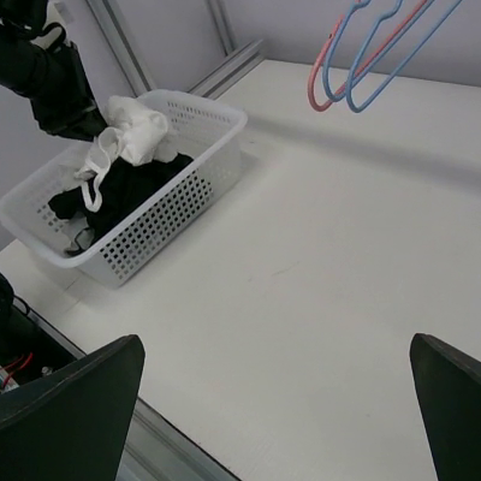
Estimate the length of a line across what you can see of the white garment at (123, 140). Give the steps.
Actual size: about 14.5 cm
Edge pixels: (76, 172), (163, 114)
Apparent size = sqrt((163 - 76)^2 + (172 - 114)^2) = 105 px
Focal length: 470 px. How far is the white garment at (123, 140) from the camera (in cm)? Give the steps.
Depth = focal length * actual size / apparent size = 470 * 14.5 / 105 = 64.9 cm
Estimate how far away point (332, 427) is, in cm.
47.5
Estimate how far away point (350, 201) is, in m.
0.68
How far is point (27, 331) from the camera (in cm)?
61.1
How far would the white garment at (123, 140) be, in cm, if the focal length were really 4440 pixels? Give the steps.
Depth = focal length * actual size / apparent size = 4440 * 14.5 / 105 = 613.1 cm
